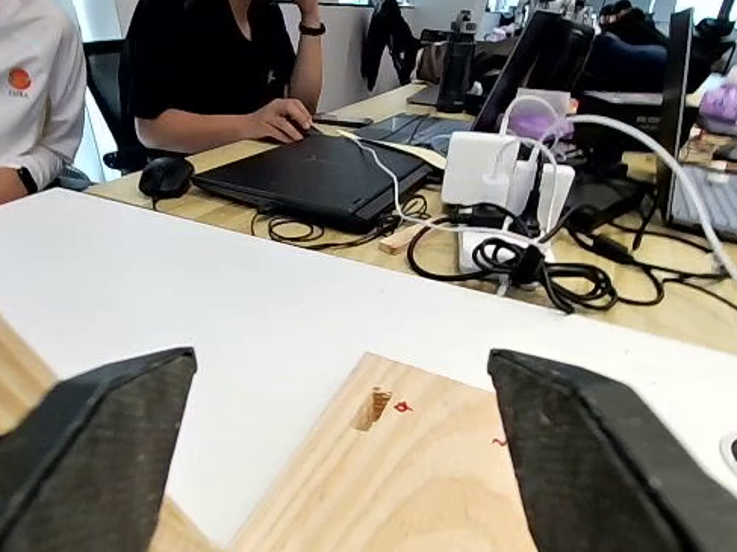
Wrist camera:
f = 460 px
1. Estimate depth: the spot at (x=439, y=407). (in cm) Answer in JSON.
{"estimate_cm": 24.8}
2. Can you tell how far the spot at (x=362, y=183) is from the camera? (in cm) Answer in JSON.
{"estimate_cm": 60.0}
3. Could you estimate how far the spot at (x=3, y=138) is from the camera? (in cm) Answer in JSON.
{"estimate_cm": 82.8}
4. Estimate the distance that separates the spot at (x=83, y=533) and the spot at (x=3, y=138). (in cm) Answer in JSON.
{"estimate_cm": 102.8}
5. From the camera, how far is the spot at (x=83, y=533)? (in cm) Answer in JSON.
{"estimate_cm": 5.6}
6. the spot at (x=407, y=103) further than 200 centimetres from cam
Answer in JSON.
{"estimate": false}
